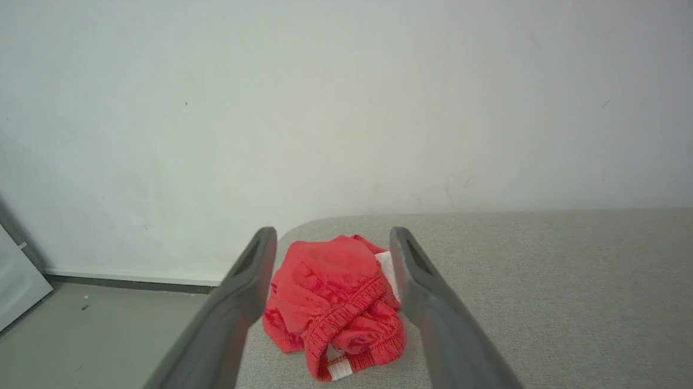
The depth of the surface at (34,189) is 86 centimeters.
The depth of the surface at (157,113) is 64 centimeters.
The depth of the surface at (70,70) is 62 centimeters.
The depth of the surface at (283,164) is 64 centimeters.
The depth of the surface at (501,194) is 57 centimeters.
The depth of the surface at (285,369) is 28 centimeters.
The surface at (540,323) appears at a camera distance of 26 centimeters.
The surface at (157,113) and the surface at (70,70) sit about 22 centimeters from each other.
